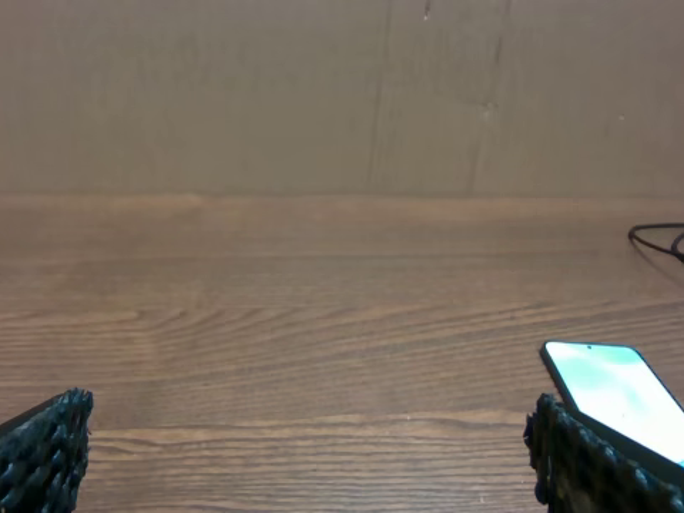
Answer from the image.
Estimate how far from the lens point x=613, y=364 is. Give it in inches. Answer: 14.2 in
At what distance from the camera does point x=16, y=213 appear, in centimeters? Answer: 50.5 cm
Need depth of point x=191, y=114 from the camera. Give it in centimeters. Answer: 54.4 cm
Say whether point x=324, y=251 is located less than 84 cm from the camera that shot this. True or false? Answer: True
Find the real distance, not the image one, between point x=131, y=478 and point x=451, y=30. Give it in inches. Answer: 21.6 in
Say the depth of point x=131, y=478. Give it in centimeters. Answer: 25.2 cm
